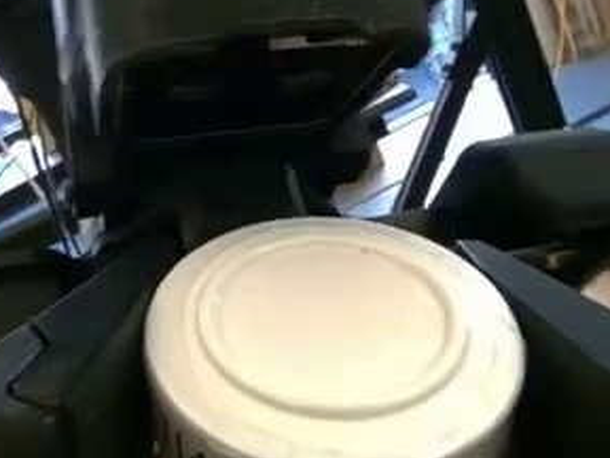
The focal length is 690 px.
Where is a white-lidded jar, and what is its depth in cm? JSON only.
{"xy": [331, 325], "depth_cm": 7.9}
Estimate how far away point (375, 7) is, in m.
0.10
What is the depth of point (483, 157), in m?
0.15
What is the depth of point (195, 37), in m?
0.09
